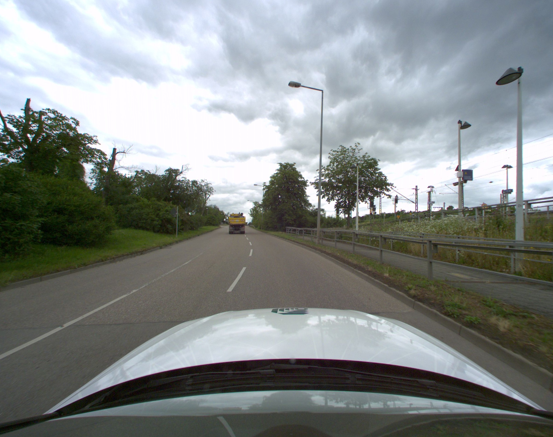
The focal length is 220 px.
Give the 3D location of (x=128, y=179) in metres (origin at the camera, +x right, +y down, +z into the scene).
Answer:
(-26.54, -6.92, 41.61)

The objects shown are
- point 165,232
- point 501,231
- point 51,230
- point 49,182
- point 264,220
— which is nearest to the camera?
point 501,231

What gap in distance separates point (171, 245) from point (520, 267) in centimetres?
1950

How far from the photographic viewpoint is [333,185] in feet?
71.2

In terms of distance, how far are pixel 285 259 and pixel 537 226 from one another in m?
8.48

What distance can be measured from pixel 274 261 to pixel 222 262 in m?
2.22

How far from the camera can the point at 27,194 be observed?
8075 millimetres

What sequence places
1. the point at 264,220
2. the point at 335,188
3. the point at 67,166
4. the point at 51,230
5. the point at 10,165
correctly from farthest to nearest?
the point at 264,220, the point at 335,188, the point at 67,166, the point at 51,230, the point at 10,165

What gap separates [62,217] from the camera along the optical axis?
1062 cm

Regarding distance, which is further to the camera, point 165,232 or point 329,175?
point 165,232

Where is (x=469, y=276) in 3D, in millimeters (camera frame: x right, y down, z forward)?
(5192, 1548, 5722)

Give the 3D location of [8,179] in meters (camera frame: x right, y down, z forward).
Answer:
(-8.70, -1.24, 7.73)

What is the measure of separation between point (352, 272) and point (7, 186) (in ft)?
37.6

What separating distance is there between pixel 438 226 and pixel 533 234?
3.82 m

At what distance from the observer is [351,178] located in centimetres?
2107

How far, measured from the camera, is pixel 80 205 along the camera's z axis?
37.2 feet

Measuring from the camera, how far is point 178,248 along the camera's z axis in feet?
52.5

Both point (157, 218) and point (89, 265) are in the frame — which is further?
point (157, 218)

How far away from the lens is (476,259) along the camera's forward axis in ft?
24.1

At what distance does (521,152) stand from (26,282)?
1458 cm

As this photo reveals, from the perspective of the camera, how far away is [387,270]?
586cm

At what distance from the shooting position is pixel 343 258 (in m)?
8.52

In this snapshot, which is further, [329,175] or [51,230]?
[329,175]
